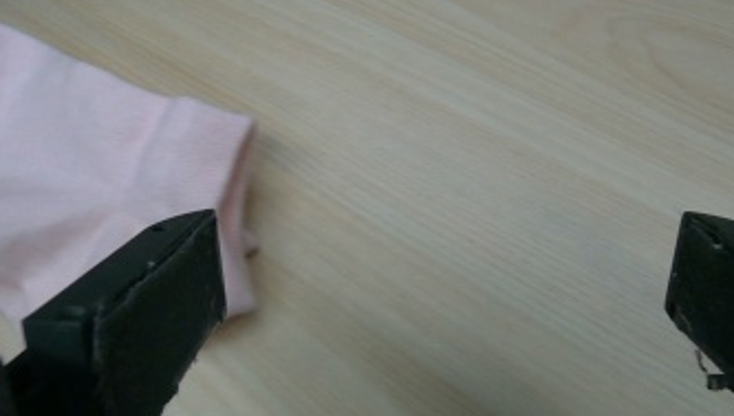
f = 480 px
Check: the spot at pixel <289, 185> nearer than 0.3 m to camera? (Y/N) Y.
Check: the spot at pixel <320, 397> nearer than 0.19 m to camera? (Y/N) Y.
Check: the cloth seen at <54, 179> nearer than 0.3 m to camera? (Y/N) Y.
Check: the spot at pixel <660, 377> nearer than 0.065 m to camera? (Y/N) N.
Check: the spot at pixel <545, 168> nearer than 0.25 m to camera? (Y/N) Y.
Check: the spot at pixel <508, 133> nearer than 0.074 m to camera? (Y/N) N.
